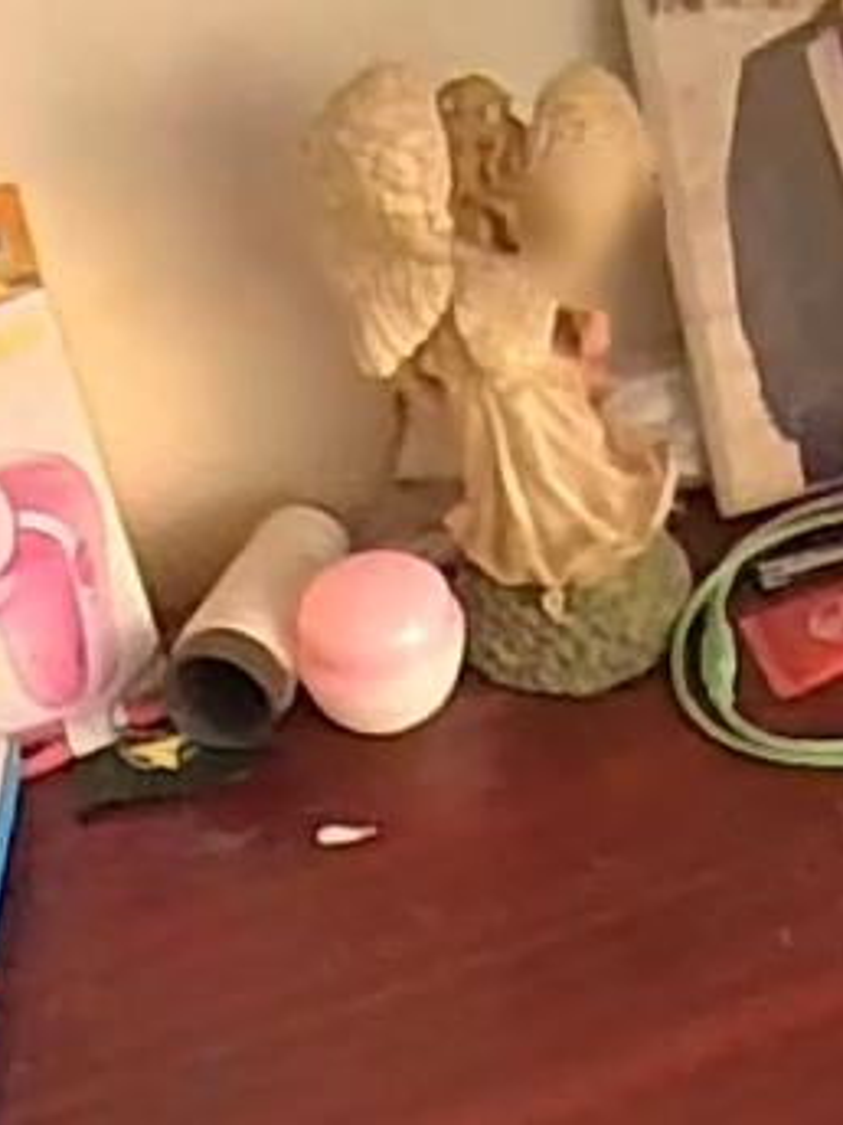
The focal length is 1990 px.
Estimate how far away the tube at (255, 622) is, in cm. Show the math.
Edges: (296, 503), (205, 746)
Real size ≈ 9.3 cm
Apparent size = √((296 - 205)² + (746 - 503)²) = 259 px
Distance = focal length · real size / apparent size = 1990 · 9.3 / 259 = 71.5 cm
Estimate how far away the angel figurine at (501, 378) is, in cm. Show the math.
Edges: (379, 62), (611, 690)
Real size ≈ 22.1 cm
Apparent size = √((611 - 379)² + (690 - 62)²) = 669 px
Distance = focal length · real size / apparent size = 1990 · 22.1 / 669 = 65.7 cm
